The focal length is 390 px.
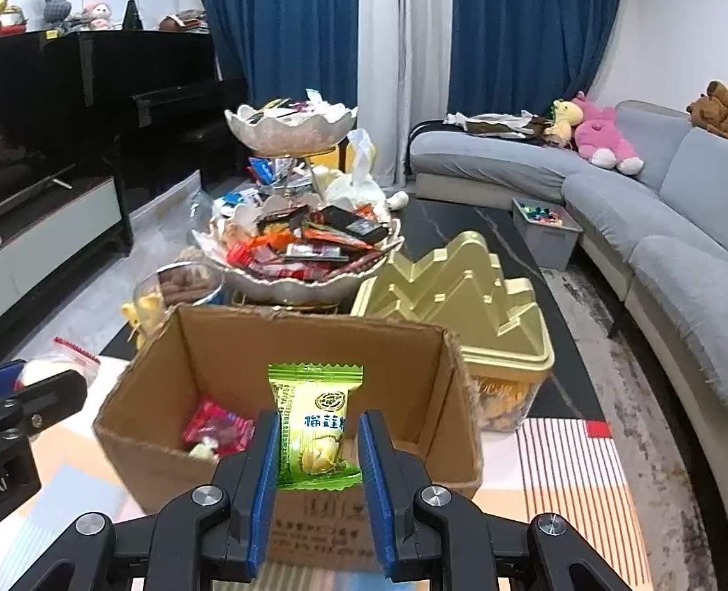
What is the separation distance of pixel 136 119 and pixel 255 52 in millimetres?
1220

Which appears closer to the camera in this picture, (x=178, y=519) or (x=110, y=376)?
(x=178, y=519)

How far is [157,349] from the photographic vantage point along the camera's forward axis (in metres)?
0.277

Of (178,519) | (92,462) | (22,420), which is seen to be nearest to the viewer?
(178,519)

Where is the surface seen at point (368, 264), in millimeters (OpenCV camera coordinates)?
(6, -39, 492)

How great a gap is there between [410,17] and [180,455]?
2.654 metres

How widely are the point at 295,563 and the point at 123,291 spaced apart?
1435 mm

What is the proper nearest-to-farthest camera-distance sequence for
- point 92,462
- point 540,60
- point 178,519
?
point 178,519 → point 92,462 → point 540,60

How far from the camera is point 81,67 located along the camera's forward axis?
1172 mm

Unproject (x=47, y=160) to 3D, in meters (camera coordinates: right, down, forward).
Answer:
(-1.383, -0.638, 1.257)

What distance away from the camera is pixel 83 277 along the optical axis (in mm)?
1429

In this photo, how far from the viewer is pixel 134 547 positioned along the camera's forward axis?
0.058m

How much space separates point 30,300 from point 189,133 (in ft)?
3.899

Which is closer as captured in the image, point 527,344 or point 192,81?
point 527,344

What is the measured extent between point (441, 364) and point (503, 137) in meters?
1.917

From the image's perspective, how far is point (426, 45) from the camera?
7.025ft

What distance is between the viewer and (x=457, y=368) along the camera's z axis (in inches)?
10.78

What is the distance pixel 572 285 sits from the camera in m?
1.520

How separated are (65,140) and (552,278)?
2277 mm

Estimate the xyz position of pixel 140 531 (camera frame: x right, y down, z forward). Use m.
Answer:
(-0.046, 0.050, 0.063)

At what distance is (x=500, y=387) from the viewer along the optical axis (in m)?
0.366

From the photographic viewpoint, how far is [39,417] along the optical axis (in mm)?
98

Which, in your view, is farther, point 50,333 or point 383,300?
point 50,333
